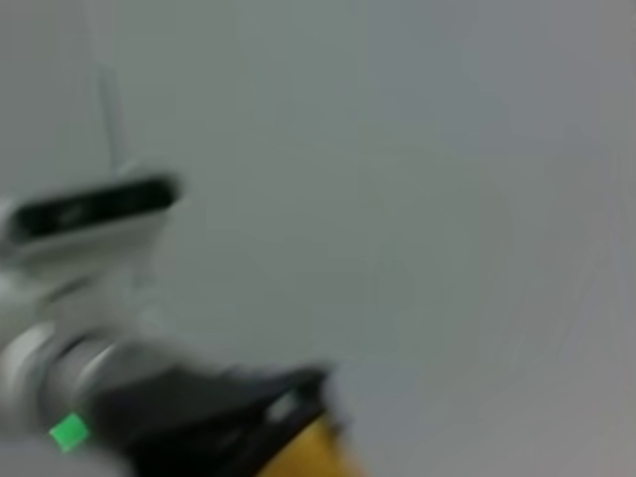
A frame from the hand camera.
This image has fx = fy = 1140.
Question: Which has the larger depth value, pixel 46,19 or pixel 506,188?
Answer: pixel 506,188

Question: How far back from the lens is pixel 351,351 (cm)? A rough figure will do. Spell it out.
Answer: eighty-seven centimetres

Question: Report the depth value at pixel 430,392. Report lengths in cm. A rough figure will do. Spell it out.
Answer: ninety centimetres

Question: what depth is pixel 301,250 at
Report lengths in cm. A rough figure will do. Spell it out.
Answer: eighty-five centimetres

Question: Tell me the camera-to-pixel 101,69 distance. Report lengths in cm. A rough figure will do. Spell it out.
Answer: seventy-nine centimetres

